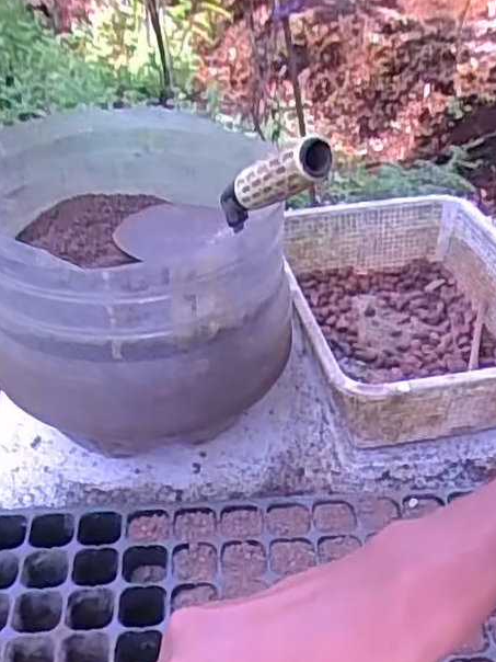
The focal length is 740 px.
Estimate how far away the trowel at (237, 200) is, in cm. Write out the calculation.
Opposite edges: (121, 251), (332, 156)
True size ≈ 17.3 cm
Size in the image = √((332 - 121)² + (251 - 156)²) = 231 px
Depth = focal length × true size / size in the image = 740 × 17.3 / 231 = 55.4 cm
